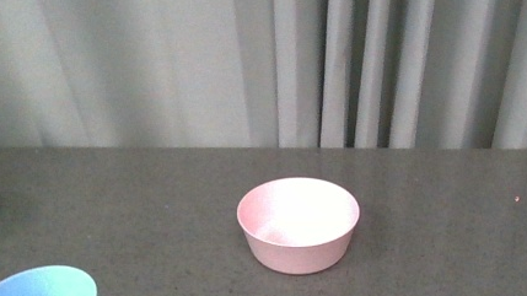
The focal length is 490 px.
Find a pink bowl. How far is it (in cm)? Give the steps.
Pixel: (297, 221)
Opposite edges: (241, 225), (354, 225)
Apparent size = 354 − 241 = 113 px
Physical size ≈ 11.3 cm
Depth = focal length × physical size ÷ apparent size = 490 × 11.3 ÷ 113 = 49.0 cm
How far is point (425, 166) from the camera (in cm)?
66.6
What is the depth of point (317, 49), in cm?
63.2
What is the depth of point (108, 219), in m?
0.554
